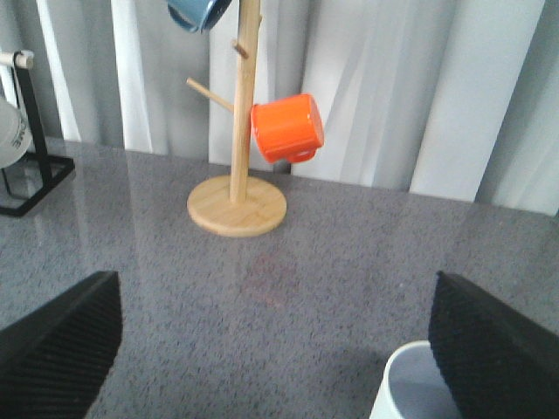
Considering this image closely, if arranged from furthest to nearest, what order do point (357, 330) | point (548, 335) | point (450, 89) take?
point (450, 89)
point (357, 330)
point (548, 335)

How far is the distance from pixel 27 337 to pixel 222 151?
601 millimetres

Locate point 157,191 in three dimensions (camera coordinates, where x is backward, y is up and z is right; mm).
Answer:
(-597, 11, -165)

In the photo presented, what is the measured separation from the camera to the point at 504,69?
1.722ft

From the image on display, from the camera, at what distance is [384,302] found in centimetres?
46.1

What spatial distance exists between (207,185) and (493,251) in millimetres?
387

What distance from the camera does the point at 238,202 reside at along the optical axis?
571 mm

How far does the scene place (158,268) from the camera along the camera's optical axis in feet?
1.55

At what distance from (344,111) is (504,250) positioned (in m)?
0.28

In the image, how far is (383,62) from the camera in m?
0.56

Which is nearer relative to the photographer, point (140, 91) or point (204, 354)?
point (204, 354)

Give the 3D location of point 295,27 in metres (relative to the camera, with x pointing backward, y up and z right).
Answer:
(-0.574, 0.228, 0.025)

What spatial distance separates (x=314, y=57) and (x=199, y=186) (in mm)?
234

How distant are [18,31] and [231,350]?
54.4cm

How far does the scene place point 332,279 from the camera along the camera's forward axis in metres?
0.48

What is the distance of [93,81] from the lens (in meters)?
0.66

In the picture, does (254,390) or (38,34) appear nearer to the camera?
(254,390)

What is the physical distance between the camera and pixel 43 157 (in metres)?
0.56

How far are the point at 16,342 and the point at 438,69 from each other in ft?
1.94

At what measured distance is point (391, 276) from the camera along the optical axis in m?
0.50

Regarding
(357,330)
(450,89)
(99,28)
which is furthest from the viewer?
(99,28)

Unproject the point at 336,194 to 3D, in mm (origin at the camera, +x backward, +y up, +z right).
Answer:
(-634, 8, 89)

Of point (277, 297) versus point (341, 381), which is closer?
point (341, 381)
